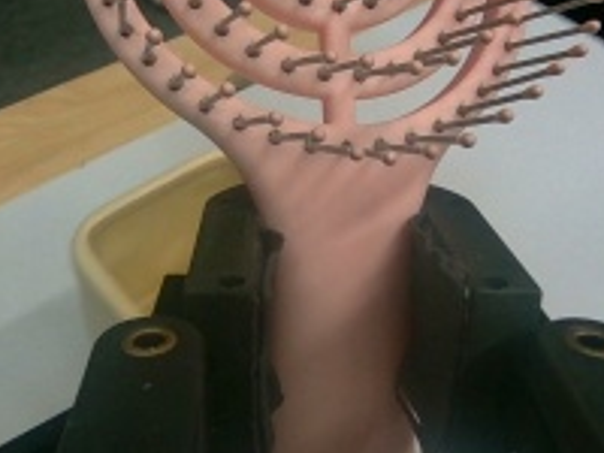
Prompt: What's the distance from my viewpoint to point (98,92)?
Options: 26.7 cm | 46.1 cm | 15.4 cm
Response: 46.1 cm

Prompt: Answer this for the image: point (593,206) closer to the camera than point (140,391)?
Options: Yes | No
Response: No

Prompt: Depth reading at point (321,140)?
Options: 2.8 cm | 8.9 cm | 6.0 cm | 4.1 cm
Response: 8.9 cm

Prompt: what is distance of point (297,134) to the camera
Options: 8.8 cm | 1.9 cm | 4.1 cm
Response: 8.8 cm

